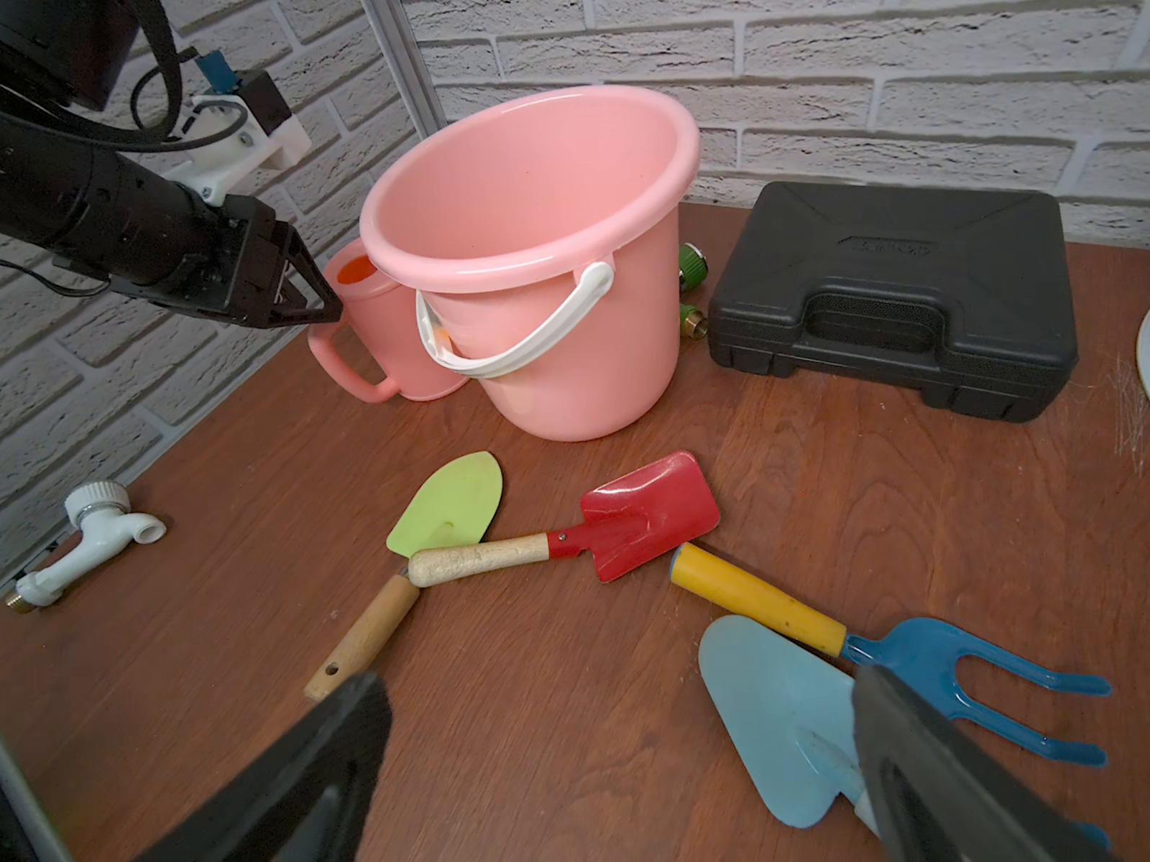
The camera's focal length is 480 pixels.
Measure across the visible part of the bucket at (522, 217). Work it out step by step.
Real size ~ 18.7 cm
Opposite edges: (363, 238), (676, 272)
Apparent size = sqrt((676 - 363)**2 + (272 - 238)**2) = 315 px
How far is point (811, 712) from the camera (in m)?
0.257
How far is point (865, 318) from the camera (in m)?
0.360
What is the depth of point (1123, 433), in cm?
32.0
